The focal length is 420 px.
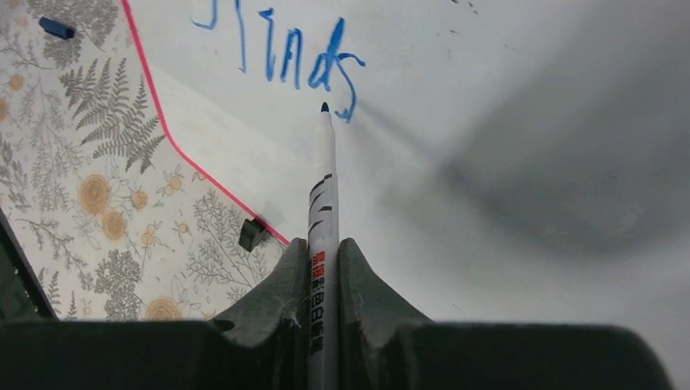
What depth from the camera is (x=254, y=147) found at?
0.260m

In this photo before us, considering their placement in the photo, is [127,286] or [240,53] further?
[127,286]

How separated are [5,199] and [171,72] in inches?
12.95

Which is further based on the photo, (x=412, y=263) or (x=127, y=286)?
(x=127, y=286)

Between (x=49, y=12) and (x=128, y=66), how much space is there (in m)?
0.134

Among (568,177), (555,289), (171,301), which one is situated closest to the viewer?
(568,177)

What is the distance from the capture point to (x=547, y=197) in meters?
0.142

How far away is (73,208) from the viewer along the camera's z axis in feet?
1.370

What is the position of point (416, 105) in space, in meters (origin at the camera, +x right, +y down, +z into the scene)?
(0.026, -0.032, 0.154)

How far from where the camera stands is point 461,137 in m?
0.150

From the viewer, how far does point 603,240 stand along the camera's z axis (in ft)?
0.449

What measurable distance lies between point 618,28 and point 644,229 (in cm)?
6.1

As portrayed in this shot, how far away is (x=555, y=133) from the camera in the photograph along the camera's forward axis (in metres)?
0.127

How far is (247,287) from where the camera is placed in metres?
0.360

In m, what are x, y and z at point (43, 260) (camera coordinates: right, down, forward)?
(-0.320, 0.070, 0.424)

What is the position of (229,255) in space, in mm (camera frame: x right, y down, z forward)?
(-102, 53, 366)

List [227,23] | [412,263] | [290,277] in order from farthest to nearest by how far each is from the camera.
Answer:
[412,263] > [227,23] > [290,277]

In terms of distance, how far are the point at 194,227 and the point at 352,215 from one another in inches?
8.03

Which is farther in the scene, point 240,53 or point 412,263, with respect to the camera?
point 412,263

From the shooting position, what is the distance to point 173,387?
1.15 inches

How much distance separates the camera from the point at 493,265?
0.606 feet

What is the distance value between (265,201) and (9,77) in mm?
384

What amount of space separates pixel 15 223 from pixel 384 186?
0.451 metres
